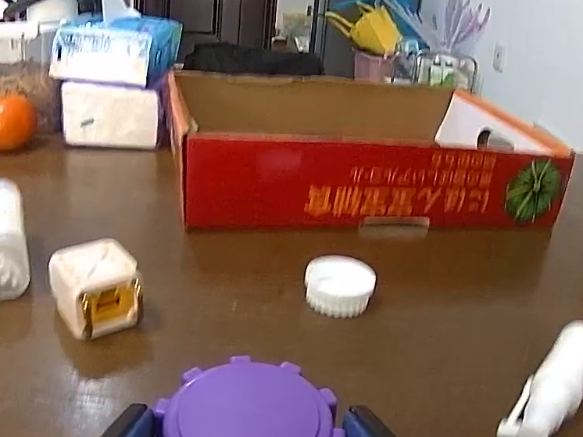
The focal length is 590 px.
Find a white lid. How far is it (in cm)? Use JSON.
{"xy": [341, 286], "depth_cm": 33.5}
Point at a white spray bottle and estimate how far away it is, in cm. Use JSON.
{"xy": [559, 384], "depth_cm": 25.2}
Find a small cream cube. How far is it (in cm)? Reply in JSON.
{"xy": [96, 286], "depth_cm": 29.1}
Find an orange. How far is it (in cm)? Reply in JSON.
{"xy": [6, 122], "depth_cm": 52.8}
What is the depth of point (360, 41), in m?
2.661
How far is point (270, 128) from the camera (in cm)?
61.5
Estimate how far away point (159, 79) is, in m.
0.562
